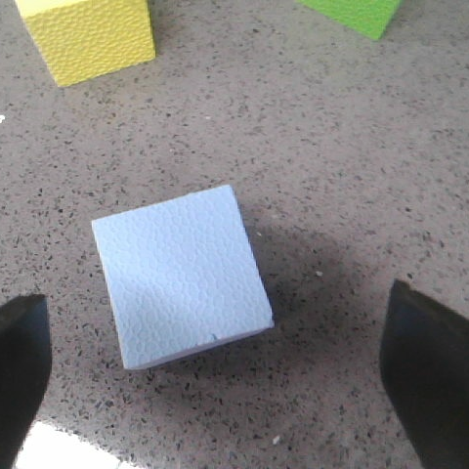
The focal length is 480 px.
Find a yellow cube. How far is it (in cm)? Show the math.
Pixel: (87, 39)
Edges: (36, 42), (152, 42)
Size in pixels = 152 - 36 = 116 px
True size ~ 6.3 cm
Distance = focal length * true size / size in pixels = 480 * 6.3 / 116 = 26.1 cm
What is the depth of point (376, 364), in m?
0.24
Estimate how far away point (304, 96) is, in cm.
28.4
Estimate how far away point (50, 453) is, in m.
0.22
